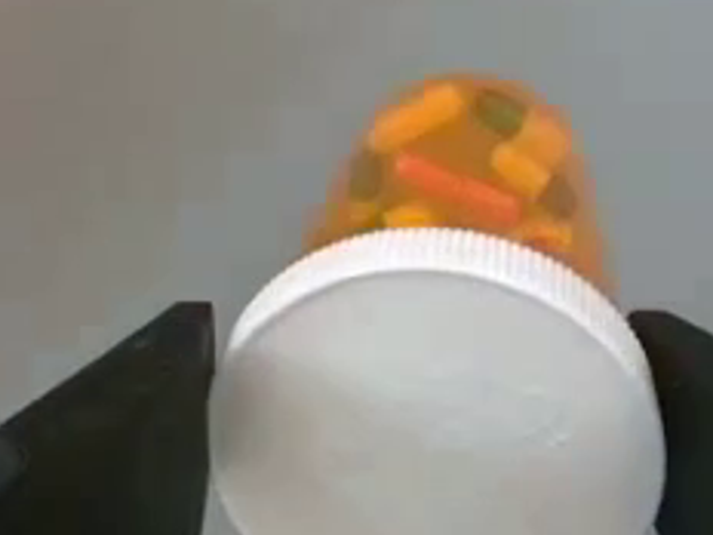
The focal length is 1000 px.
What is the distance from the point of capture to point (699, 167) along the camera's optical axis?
0.784 feet

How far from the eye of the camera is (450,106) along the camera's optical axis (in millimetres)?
152

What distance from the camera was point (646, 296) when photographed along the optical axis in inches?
9.77

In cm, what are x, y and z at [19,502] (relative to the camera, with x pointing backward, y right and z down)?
(-6.5, -2.2, 1.5)

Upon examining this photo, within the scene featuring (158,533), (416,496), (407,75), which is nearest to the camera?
(158,533)

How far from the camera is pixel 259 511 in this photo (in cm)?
10.8

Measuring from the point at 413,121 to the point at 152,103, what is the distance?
0.288 ft

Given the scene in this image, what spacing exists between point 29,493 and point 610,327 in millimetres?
56

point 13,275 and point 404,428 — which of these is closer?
point 404,428

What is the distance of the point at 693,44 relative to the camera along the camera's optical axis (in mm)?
229

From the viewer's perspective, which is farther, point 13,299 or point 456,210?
point 13,299

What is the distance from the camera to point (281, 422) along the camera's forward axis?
104 mm

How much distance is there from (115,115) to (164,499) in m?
0.15

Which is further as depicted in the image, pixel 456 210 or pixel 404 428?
pixel 456 210

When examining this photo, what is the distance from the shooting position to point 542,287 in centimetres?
9.5

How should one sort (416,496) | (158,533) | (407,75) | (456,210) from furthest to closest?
(407,75)
(456,210)
(416,496)
(158,533)

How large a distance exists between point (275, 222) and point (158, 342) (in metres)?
0.14

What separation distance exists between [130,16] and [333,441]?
0.14m

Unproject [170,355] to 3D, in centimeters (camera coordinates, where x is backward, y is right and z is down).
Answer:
(-9.2, -1.7, 0.8)

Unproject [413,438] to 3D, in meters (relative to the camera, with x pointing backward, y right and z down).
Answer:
(-0.103, 0.006, 0.017)

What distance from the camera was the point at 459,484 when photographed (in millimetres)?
104

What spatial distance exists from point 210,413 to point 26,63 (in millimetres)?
137

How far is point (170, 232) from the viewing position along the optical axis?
0.23 m
